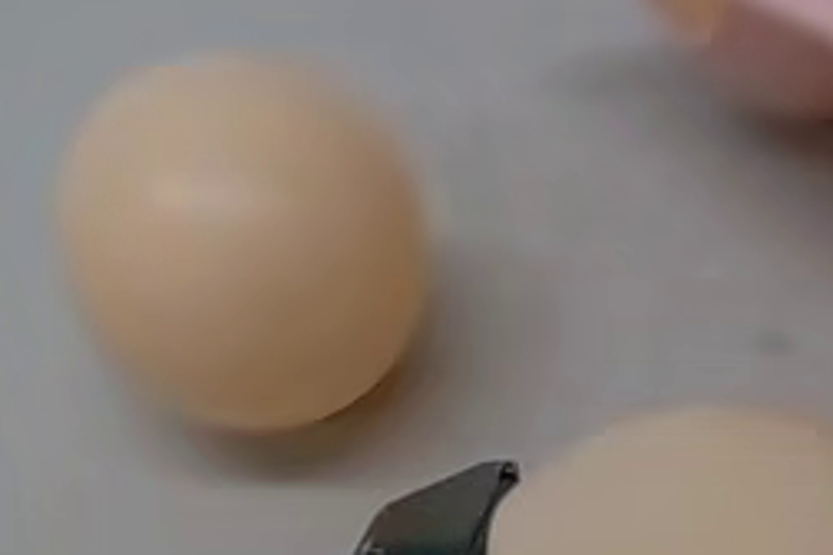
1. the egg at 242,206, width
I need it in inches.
1.4 inches.
